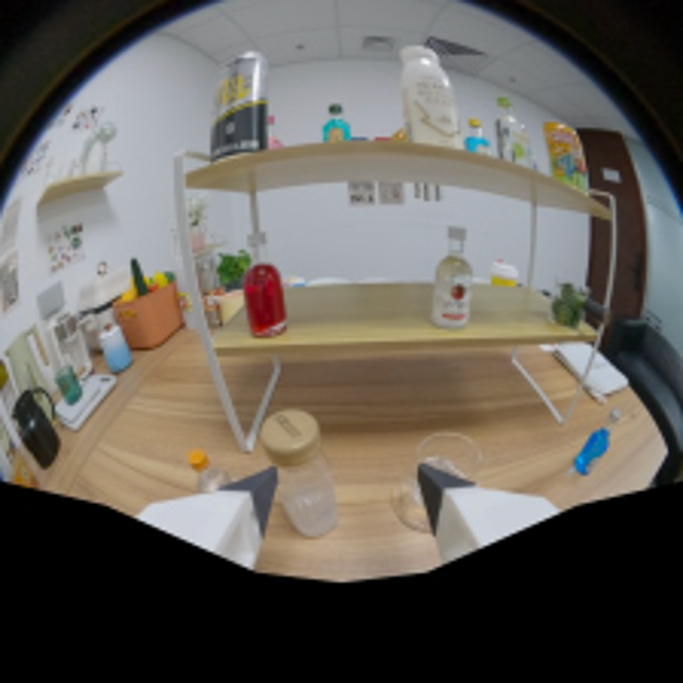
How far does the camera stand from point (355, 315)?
29.2 centimetres

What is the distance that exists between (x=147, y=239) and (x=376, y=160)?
122.3 cm

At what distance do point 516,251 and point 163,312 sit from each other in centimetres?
251.3

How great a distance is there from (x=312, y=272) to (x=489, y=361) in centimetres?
177.6

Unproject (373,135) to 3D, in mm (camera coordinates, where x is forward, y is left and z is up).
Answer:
(1525, -238, 1556)

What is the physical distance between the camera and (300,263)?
2.03 metres

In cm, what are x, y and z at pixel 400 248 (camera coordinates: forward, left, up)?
(194.6, -46.0, 73.8)

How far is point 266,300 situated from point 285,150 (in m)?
0.13

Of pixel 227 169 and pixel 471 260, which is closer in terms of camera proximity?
pixel 227 169

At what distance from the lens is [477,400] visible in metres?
0.38

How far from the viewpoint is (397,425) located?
13.96 inches

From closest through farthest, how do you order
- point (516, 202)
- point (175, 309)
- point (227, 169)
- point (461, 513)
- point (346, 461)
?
point (461, 513) < point (227, 169) < point (346, 461) < point (175, 309) < point (516, 202)

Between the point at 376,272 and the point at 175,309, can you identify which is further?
the point at 376,272

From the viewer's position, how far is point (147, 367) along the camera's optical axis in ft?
1.70

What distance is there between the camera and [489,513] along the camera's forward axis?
6.4cm

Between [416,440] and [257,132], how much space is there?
1.277 feet

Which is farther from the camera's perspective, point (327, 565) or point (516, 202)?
point (516, 202)

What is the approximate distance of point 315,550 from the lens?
7.82 inches

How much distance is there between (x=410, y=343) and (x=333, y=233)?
1.88 meters

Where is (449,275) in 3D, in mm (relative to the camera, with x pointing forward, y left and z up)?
(224, -99, 62)

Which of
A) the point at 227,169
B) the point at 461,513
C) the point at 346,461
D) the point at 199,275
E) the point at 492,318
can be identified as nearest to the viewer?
the point at 461,513

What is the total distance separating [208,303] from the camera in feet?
2.14

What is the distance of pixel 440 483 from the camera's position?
3.84 inches
